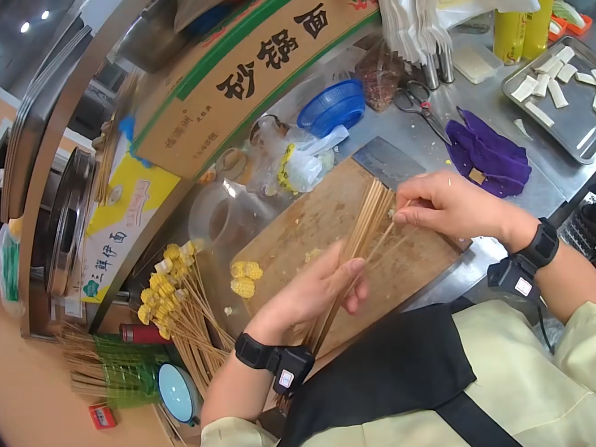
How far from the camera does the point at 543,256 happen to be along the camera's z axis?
0.631 feet

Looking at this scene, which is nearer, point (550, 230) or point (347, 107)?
point (550, 230)

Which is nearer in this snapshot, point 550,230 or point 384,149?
point 550,230

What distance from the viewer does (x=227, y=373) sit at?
0.300m

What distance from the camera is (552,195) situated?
0.379 m

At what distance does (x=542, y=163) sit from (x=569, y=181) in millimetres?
82

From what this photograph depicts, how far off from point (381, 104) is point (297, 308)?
55.3 centimetres

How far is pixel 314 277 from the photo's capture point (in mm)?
291

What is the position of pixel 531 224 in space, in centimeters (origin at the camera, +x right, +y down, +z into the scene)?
(22.7, 0.3, 20.0)

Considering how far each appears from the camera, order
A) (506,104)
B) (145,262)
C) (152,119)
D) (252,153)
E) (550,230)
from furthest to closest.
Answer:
(145,262) → (252,153) → (506,104) → (152,119) → (550,230)

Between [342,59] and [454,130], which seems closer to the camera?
[454,130]

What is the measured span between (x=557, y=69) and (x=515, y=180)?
1.356ft

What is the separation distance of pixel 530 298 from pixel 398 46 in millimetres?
447

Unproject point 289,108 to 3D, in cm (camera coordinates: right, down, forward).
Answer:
(-3.2, -30.0, 68.4)

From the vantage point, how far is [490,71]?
0.509 m

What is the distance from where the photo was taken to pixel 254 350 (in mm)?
290

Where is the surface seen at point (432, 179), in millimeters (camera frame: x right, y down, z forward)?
(129, -43, 243)

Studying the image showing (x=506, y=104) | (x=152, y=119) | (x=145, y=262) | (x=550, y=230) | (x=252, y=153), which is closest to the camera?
(x=550, y=230)

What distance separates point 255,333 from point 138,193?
1.163ft

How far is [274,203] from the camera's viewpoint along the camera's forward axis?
0.740 metres

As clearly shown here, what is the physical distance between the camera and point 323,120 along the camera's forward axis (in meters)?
0.581

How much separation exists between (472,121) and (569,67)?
1.320 ft

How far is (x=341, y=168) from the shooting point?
61.7cm
